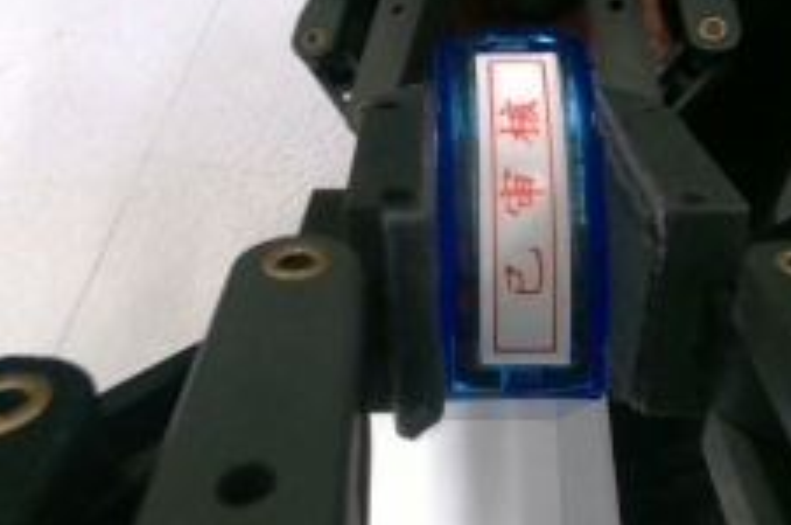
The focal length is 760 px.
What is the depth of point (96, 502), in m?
0.06
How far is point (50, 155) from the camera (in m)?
0.33
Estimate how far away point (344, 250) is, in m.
0.08
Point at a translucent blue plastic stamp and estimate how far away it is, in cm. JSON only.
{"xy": [523, 232], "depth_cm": 10.4}
